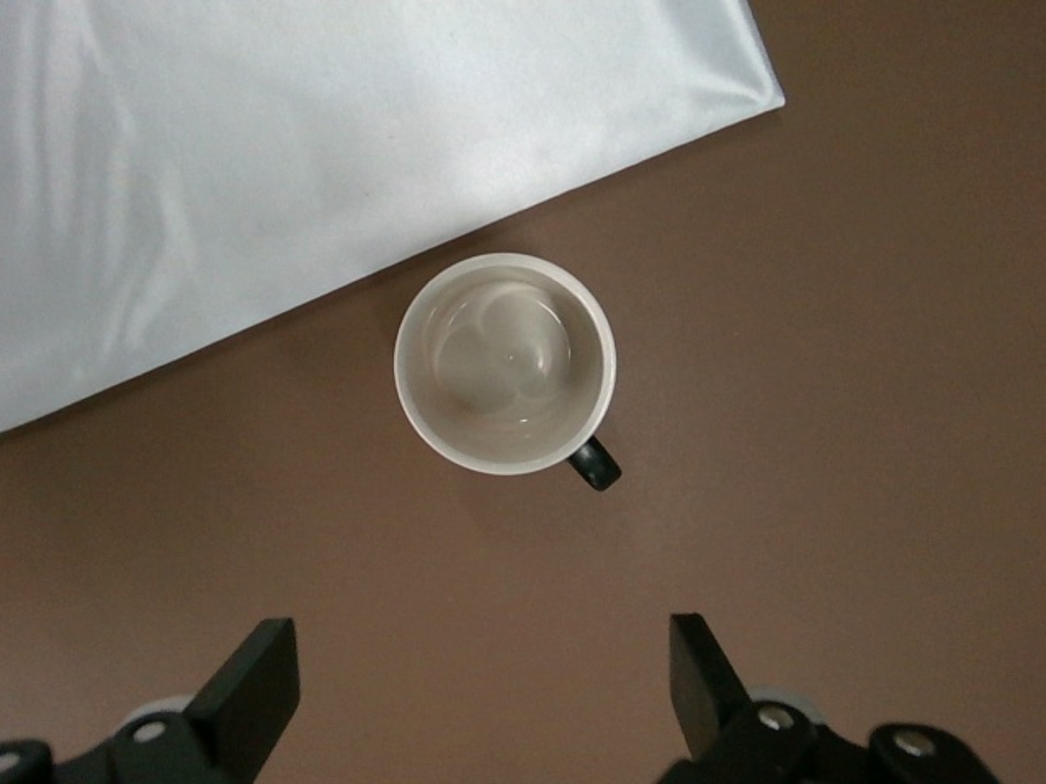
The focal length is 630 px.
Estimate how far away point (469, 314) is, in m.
0.352
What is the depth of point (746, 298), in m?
0.357
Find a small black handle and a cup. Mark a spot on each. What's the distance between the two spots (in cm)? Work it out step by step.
Small black handle: at (590, 461), depth ≈ 29.4 cm
Cup: at (507, 360), depth ≈ 35.7 cm
Gap in the image plane ≈ 6.5 cm
Depth gap = 35.7 - 29.4 = 6.3 cm
Straight-line distance = √(gap in the image plane² + depth gap²) = √(6.5² + 6.3²) = 9.1 cm
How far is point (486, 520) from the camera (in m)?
0.367
